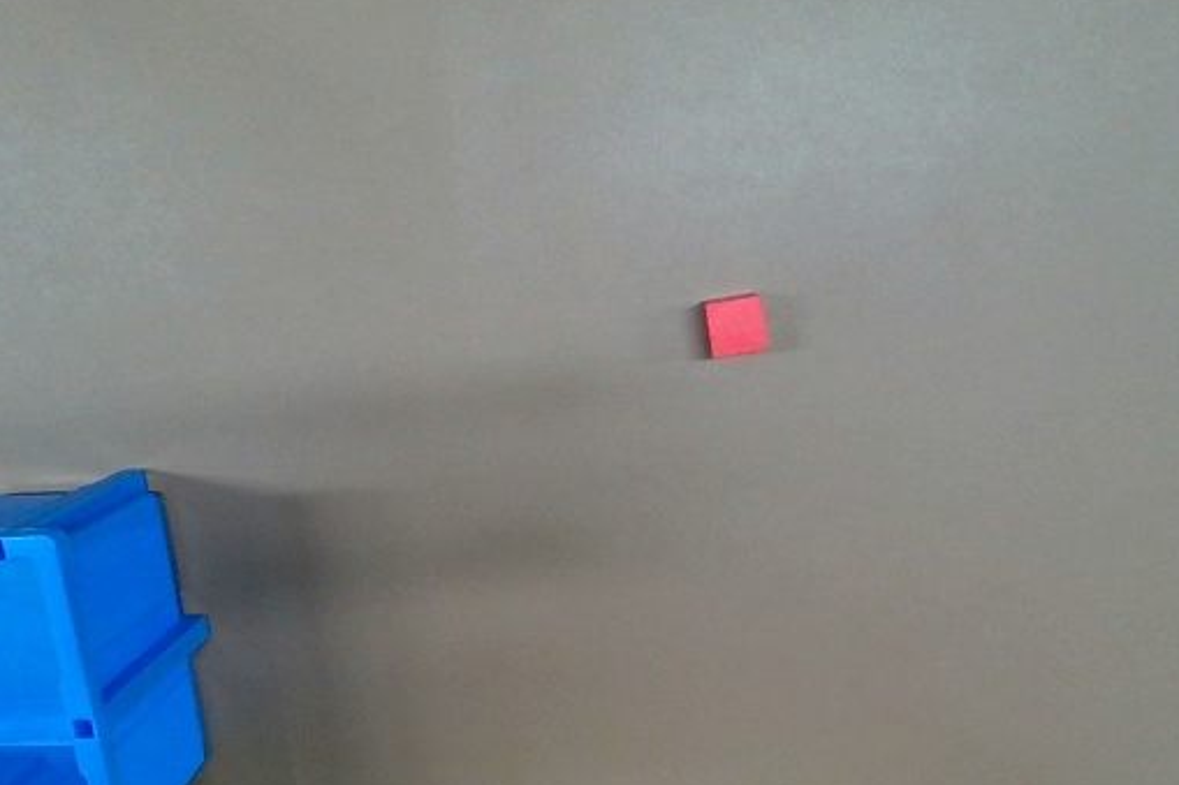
Tell me how wide the red cube at (735, 327) is. [centimeters] Round it.
approx. 4 cm
What depth does the camera see the large blue bin at (10, 642) at, in centimeters? Round it.
approx. 68 cm
